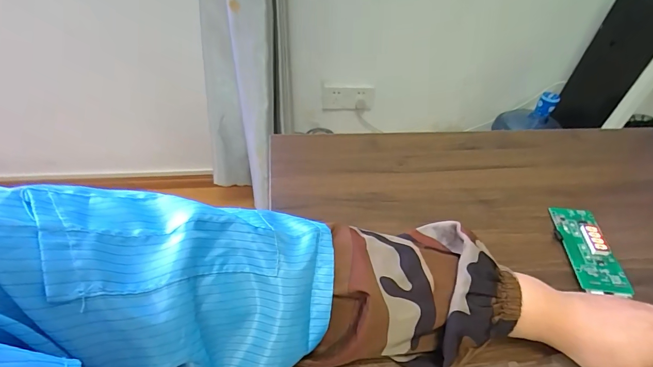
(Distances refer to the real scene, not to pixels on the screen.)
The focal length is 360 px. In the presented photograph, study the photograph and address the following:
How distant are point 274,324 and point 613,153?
51.8 centimetres

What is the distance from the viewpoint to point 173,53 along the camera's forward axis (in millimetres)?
1034

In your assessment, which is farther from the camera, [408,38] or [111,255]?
[408,38]

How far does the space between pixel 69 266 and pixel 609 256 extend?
439 mm

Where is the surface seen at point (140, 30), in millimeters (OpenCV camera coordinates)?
(-501, -413, 998)

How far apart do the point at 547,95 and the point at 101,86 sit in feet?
4.459

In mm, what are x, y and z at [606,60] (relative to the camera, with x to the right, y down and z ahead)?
(806, -354, 1021)

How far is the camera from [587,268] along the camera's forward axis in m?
0.342

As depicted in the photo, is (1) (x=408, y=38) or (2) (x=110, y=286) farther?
(1) (x=408, y=38)

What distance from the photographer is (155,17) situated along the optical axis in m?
0.963

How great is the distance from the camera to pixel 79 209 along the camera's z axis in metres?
0.186

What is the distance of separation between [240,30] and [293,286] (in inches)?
35.91

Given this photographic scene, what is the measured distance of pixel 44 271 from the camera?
0.154 m

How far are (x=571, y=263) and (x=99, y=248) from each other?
397 mm

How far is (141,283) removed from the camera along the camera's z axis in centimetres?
18.0

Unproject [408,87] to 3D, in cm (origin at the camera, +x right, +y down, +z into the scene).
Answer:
(37.6, -43.4, 163.3)

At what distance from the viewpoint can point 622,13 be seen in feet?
3.147

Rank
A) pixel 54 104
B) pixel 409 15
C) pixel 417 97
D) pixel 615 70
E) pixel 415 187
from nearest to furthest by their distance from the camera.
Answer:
pixel 415 187, pixel 615 70, pixel 54 104, pixel 409 15, pixel 417 97

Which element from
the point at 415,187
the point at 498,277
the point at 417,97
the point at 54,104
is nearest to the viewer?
the point at 498,277

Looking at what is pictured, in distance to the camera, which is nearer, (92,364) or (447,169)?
(92,364)

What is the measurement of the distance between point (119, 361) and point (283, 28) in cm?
143.7

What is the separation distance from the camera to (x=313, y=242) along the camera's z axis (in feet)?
0.834

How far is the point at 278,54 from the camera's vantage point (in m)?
1.453
